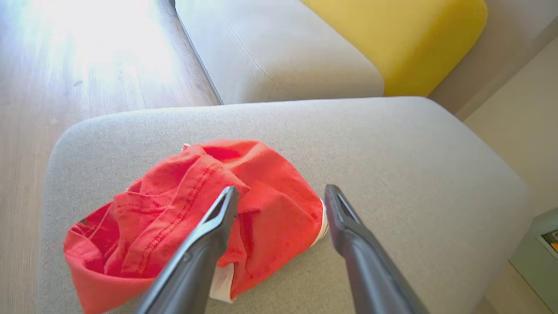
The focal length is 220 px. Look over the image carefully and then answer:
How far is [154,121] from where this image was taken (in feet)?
1.21

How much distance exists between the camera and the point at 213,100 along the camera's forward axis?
0.99 meters

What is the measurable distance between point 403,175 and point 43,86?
4.089 ft

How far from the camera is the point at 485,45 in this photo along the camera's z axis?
2.573 ft

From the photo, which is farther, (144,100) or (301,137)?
(144,100)

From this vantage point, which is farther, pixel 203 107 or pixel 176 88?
pixel 176 88

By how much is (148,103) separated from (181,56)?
0.40 m

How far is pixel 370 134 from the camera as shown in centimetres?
50.1

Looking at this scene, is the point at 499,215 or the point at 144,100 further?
the point at 144,100

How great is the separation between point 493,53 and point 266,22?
85.4 centimetres

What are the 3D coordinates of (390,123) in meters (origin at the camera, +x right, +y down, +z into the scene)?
(0.294, -0.088, 0.564)

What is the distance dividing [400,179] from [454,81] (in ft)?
2.54

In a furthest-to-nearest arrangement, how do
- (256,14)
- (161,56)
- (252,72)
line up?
(161,56) > (256,14) > (252,72)

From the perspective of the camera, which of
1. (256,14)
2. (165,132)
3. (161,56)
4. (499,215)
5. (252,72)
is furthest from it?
(161,56)

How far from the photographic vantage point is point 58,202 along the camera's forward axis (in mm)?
261

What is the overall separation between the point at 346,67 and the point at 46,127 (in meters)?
1.03

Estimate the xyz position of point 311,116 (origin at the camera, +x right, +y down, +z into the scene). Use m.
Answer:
(0.075, -0.090, 0.488)

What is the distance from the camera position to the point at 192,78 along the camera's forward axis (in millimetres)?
1050

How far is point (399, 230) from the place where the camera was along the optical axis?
13.72 inches

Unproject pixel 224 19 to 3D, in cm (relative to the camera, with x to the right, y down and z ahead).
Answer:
(-18.6, -47.5, 74.0)

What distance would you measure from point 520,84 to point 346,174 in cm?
109.8

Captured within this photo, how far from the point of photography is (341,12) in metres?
0.93

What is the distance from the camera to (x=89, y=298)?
15.6 centimetres
